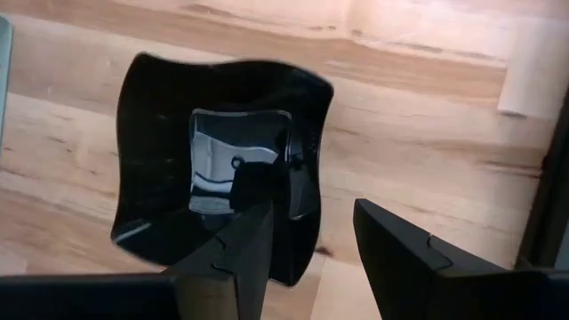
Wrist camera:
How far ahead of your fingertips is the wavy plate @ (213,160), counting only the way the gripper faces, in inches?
About 1.8 in.
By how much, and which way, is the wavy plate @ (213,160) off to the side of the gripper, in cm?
Left: 5.1 cm.
